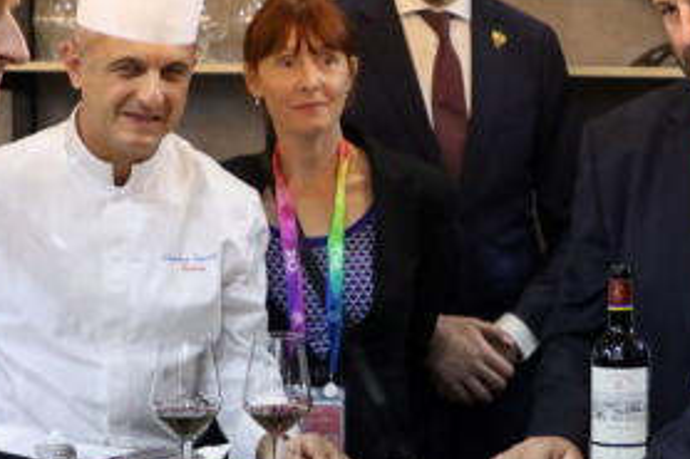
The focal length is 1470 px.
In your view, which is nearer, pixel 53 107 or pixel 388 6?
pixel 388 6

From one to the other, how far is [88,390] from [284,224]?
539 mm

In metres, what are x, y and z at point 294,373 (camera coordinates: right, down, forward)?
(-0.06, 0.18, 1.82)

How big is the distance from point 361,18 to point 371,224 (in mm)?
788

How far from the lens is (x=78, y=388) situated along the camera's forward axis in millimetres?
2445

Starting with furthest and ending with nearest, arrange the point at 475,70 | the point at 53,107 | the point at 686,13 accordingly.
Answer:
the point at 53,107 > the point at 475,70 > the point at 686,13

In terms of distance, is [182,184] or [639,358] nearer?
[639,358]

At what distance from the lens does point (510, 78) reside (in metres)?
3.42

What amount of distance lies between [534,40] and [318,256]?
37.3 inches

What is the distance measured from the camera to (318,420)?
2.29 m

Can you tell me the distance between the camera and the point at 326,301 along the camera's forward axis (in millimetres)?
2793

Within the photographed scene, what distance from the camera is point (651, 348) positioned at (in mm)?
2334

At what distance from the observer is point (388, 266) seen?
2862mm

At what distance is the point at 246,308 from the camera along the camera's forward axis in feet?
8.43

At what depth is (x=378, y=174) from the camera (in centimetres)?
291

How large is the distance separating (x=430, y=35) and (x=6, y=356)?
4.70 ft

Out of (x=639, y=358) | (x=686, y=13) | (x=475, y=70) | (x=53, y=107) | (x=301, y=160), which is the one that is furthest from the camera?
(x=53, y=107)

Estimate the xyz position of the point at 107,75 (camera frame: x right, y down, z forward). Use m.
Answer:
(-0.40, -0.26, 2.51)

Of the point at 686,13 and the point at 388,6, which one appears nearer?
the point at 686,13

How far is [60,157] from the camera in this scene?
8.43 ft

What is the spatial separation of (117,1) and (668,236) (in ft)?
3.35

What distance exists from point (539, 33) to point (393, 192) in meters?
0.78

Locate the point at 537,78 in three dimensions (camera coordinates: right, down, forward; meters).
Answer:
(0.45, -0.35, 3.44)
